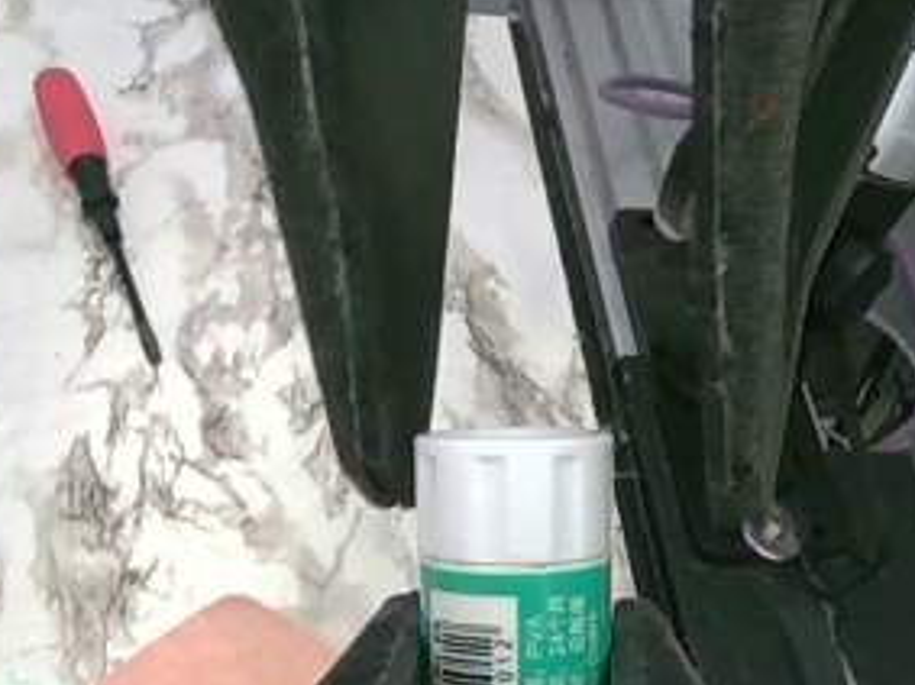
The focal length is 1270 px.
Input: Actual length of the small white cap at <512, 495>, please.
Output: 1.8cm
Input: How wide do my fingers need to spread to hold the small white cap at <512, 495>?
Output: 1.2cm
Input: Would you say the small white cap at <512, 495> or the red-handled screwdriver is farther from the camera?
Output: The red-handled screwdriver
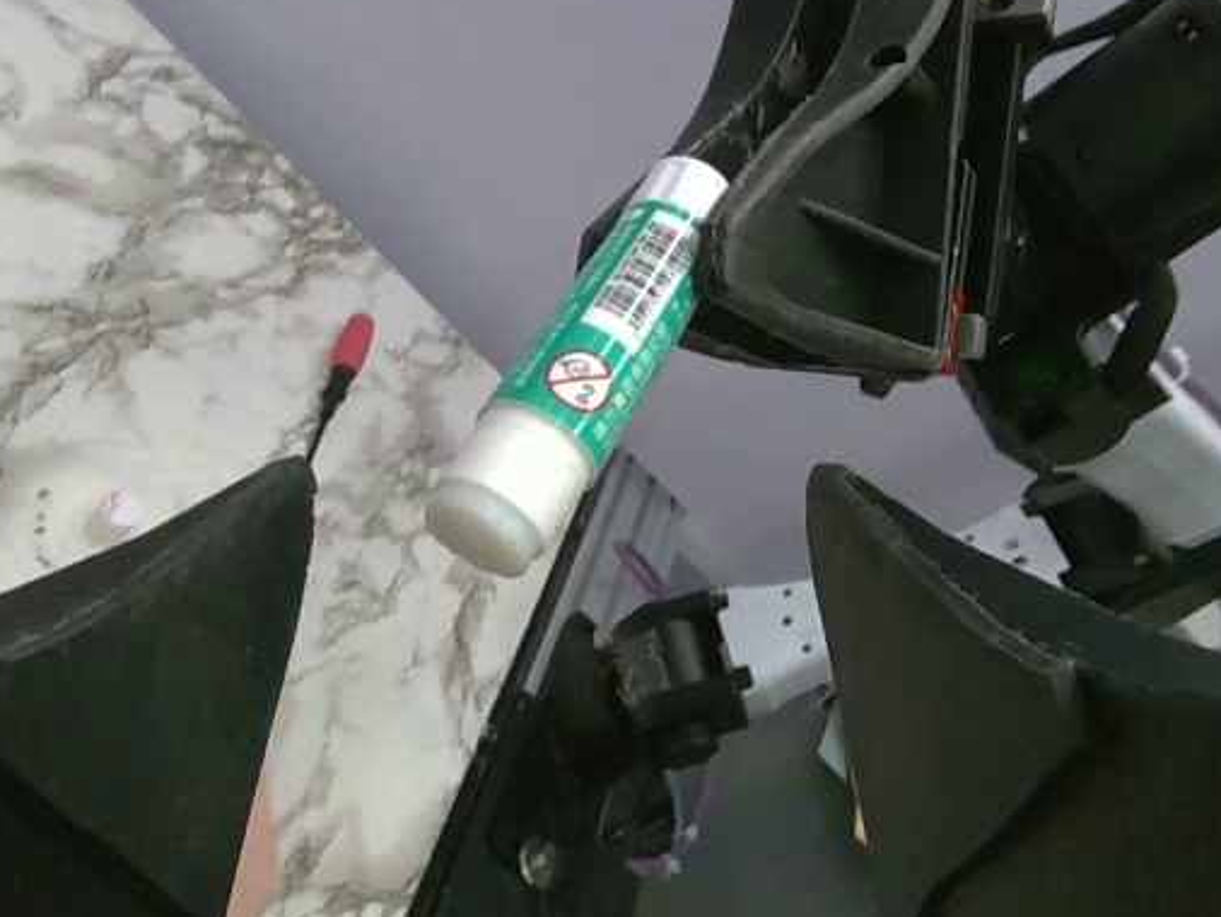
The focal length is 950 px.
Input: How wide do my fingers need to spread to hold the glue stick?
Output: 1.8cm
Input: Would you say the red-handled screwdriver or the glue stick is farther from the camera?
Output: The red-handled screwdriver
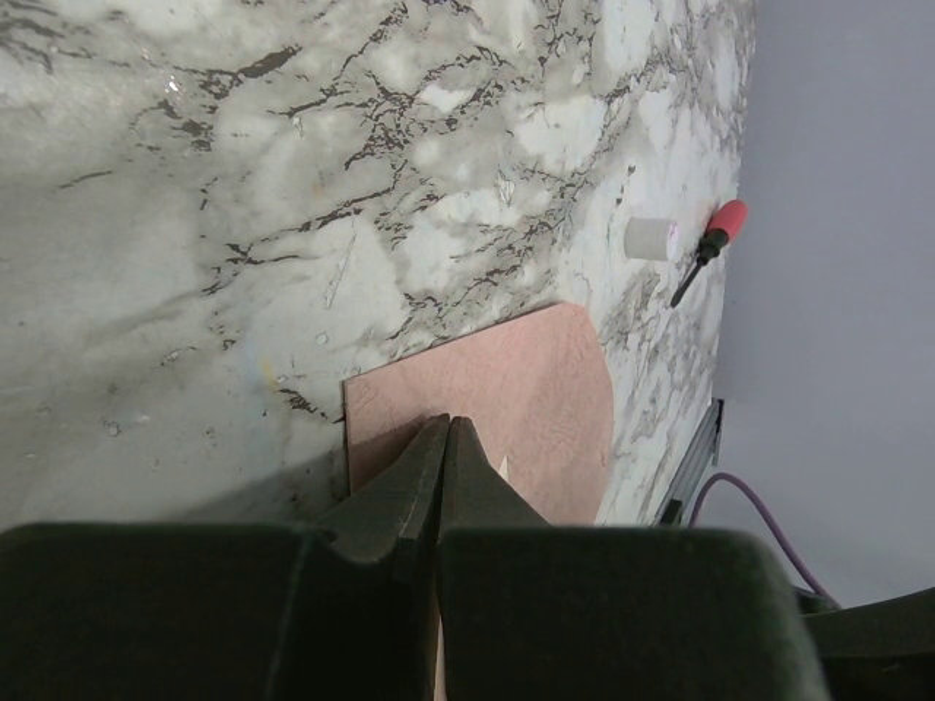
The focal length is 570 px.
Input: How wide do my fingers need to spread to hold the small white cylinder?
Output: 2.4cm
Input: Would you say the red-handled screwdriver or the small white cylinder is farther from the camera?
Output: The red-handled screwdriver
